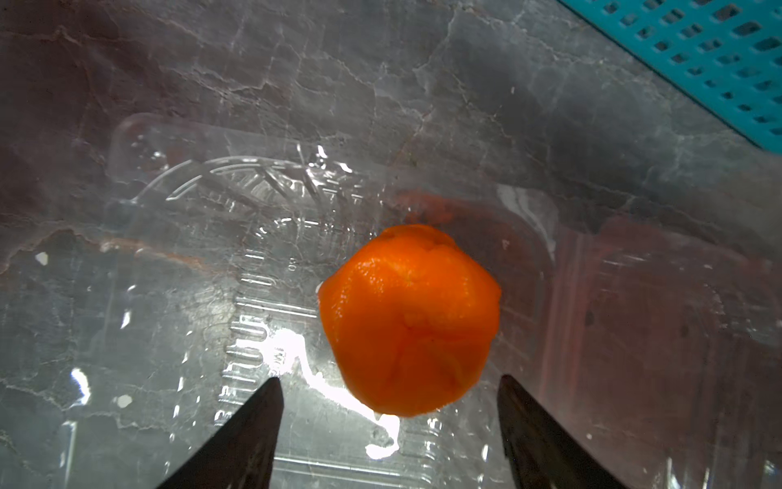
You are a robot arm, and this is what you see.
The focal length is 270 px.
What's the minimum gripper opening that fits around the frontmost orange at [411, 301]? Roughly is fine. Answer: Just about 7 centimetres.
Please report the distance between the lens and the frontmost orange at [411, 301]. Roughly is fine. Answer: Somewhere near 10 centimetres.
